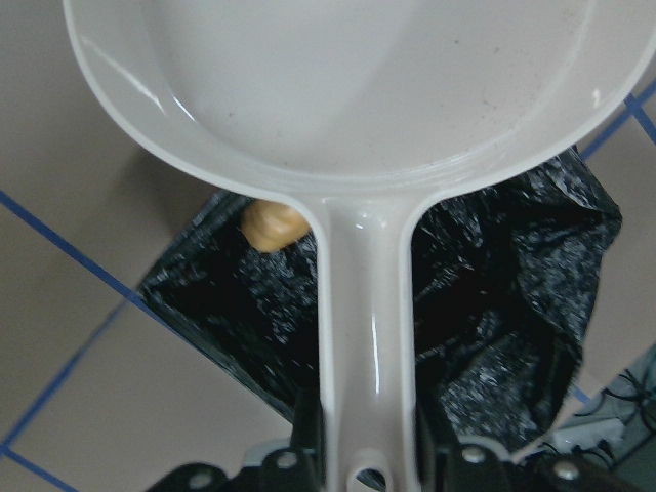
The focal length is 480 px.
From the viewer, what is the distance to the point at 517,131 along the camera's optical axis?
19.0 cm

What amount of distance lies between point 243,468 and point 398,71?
168 millimetres

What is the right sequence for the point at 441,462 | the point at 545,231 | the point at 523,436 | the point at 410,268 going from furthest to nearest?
the point at 523,436, the point at 545,231, the point at 410,268, the point at 441,462

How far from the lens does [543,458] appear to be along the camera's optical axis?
0.112 m

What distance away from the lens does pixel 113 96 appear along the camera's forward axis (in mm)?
168

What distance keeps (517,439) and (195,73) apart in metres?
0.393

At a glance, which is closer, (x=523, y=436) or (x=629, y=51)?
(x=629, y=51)

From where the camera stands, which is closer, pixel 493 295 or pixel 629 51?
pixel 629 51

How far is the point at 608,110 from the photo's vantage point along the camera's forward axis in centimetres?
15.5

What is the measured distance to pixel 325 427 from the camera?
0.136 m

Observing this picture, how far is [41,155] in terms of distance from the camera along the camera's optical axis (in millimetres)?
429

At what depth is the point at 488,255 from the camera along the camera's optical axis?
0.382 meters

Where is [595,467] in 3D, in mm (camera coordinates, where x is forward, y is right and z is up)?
(106, 59, -49)

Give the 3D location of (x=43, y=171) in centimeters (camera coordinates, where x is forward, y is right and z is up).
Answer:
(43.3, -26.1, 6.8)

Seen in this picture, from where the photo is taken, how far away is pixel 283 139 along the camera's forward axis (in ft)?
0.686

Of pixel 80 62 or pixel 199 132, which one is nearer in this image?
pixel 80 62

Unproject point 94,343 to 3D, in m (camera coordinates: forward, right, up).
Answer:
(0.476, -0.235, -0.098)

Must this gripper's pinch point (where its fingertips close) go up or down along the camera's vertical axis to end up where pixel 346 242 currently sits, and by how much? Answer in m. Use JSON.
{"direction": "up", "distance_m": 0.059}

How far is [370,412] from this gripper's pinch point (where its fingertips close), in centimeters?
2.1

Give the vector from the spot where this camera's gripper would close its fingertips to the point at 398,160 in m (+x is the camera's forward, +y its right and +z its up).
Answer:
(0.045, 0.017, 0.094)

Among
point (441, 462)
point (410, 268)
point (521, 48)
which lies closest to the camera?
point (441, 462)

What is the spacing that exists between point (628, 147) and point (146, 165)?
1.504ft

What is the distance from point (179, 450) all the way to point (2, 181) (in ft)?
1.063

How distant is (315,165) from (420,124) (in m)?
0.049

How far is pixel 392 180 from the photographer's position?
19.0 cm

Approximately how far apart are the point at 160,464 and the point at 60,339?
0.174m

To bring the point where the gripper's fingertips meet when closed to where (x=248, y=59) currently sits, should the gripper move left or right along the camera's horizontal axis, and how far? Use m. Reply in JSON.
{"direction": "left", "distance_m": 0.048}
